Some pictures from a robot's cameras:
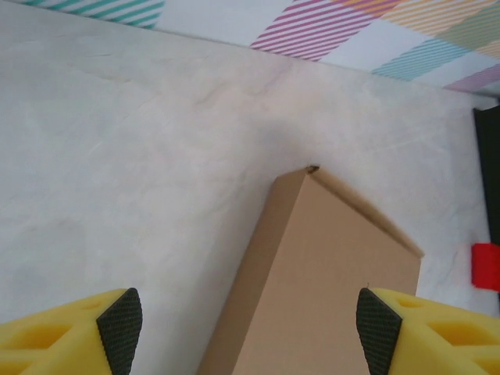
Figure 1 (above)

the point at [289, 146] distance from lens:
11.5 inches.
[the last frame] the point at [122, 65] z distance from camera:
8.7 inches.
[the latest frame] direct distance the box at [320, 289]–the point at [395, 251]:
3.7 inches.
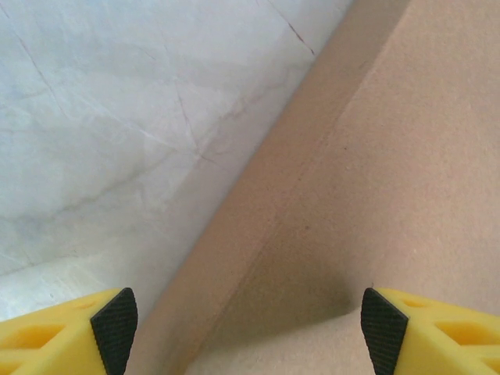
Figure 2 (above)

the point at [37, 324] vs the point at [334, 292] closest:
The point at [37, 324].
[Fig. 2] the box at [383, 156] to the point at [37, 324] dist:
4.1 inches.
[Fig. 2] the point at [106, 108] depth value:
4.2 inches.
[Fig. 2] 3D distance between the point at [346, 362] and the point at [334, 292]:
1.1 inches.
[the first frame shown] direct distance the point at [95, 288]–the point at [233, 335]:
3.7 inches.
